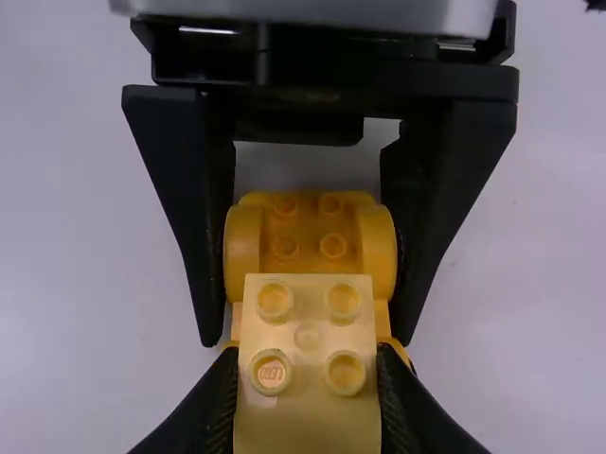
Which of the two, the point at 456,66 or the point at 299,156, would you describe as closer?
the point at 456,66

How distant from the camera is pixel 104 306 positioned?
13.9 cm

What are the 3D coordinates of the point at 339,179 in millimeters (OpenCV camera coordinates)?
(16, -23, 166)

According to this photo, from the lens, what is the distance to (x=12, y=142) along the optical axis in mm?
170

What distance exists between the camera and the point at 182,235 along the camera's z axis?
104 millimetres

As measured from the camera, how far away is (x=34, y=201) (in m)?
0.157

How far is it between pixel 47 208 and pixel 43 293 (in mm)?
38

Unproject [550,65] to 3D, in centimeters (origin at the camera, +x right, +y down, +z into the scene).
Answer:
(13.5, -9.1, 20.2)

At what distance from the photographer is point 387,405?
0.074 m

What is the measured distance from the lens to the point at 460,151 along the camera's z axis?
9.9 cm

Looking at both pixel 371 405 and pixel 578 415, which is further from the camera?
pixel 578 415

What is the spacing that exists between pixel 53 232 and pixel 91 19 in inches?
5.24

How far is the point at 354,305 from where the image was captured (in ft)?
0.301

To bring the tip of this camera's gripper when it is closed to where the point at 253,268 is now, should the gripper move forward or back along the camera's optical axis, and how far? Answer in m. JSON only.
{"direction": "forward", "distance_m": 0.020}

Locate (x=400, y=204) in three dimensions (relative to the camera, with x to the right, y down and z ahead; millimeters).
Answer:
(34, -9, 130)

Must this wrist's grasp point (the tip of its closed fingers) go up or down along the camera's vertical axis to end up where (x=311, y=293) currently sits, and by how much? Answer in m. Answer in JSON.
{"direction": "up", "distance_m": 0.020}

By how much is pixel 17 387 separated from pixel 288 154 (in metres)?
0.135

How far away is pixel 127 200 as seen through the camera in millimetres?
158

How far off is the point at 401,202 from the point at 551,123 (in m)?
0.115

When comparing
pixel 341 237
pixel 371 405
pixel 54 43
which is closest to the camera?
pixel 371 405

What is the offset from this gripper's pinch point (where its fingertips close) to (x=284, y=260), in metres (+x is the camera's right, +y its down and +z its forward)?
(-0.007, -0.025, 0.026)

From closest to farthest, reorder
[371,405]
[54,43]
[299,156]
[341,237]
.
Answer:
[371,405]
[341,237]
[299,156]
[54,43]

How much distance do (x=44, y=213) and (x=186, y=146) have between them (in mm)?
101

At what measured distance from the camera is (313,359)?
0.277ft

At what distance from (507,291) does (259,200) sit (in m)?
0.104

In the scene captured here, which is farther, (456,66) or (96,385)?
(96,385)

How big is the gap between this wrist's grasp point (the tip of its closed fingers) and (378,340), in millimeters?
25
